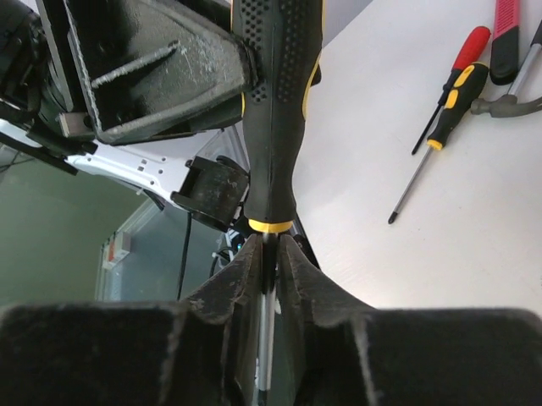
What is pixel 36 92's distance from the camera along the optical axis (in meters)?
0.220

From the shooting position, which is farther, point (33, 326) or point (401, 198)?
point (401, 198)

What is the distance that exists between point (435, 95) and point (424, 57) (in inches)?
2.79

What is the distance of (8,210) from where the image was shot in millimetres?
889

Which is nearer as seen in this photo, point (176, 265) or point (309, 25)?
point (309, 25)

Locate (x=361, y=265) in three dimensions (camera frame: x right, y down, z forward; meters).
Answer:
(0.101, 0.072, 0.382)

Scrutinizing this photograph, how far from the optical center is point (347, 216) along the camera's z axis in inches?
16.64

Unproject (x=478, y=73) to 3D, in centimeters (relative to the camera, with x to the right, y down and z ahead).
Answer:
(22.0, -14.0, 35.2)

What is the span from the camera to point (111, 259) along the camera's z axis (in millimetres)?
791

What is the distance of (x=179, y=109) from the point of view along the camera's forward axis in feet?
0.394

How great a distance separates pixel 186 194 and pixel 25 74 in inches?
8.72

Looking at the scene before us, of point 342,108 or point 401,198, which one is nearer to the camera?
point 401,198

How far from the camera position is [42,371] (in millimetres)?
30

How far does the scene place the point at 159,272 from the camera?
26.06 inches

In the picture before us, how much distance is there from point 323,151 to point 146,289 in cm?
45.2

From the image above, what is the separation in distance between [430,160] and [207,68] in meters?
0.336

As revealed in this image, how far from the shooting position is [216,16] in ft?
0.442

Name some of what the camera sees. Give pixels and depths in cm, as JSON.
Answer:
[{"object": "red-handled screwdriver", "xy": [461, 55], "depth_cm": 38.3}, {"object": "smaller yellow-and-black screwdriver", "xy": [440, 127], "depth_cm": 36.5}]
